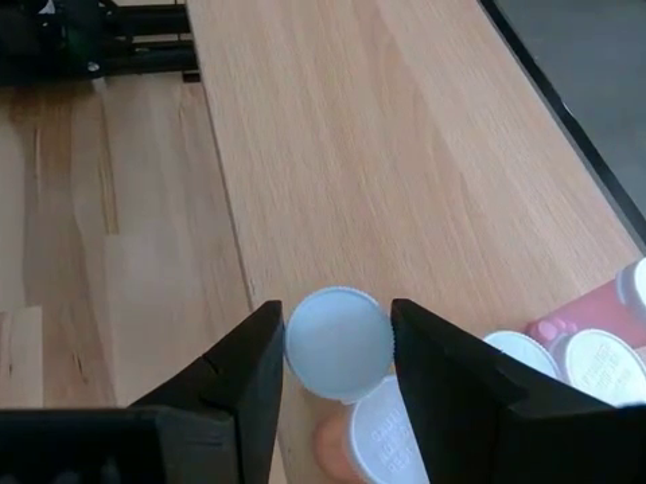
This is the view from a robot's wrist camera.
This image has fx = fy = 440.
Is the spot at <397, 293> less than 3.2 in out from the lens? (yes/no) no
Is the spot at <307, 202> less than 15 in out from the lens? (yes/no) yes
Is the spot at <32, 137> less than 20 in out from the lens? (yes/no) yes
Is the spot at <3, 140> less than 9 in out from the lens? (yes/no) no
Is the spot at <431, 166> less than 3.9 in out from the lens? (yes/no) no
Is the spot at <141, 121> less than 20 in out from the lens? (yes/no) yes
